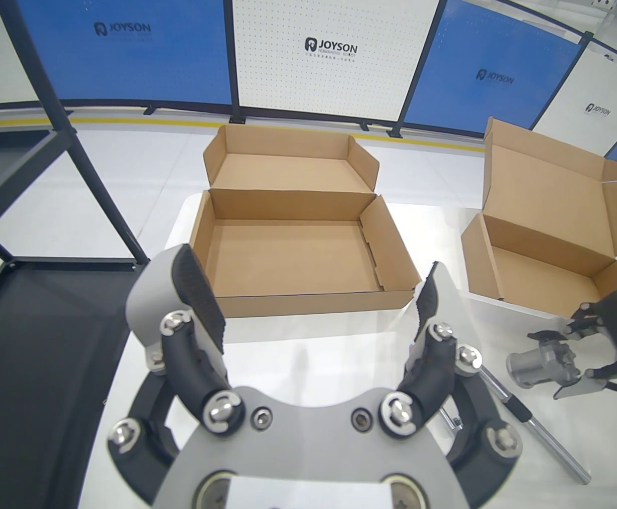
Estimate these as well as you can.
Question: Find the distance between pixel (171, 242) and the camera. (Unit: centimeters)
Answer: 41 cm or so.

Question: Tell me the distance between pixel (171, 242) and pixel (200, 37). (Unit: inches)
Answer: About 75 in.

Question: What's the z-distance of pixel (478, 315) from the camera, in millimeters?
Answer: Looks like 357 mm.

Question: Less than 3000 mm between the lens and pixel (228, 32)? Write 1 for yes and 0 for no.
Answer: 1

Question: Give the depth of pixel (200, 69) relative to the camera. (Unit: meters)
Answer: It's 1.66 m away.

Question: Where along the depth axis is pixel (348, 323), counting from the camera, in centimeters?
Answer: About 36 cm from the camera.

